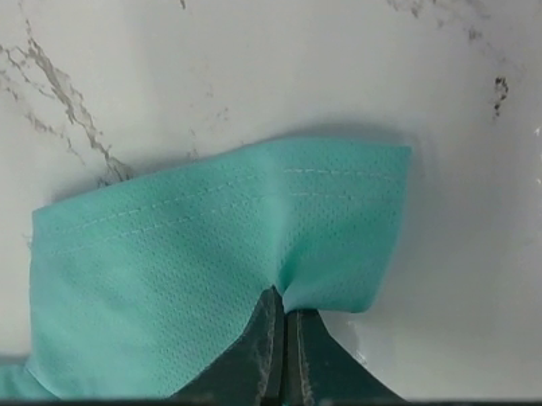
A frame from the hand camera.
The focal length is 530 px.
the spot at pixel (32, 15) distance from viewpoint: 16.4 cm.
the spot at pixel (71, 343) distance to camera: 18.1 cm.
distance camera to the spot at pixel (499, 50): 11.8 cm.
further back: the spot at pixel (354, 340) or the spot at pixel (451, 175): The spot at pixel (354, 340).
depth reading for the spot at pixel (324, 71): 13.5 cm.
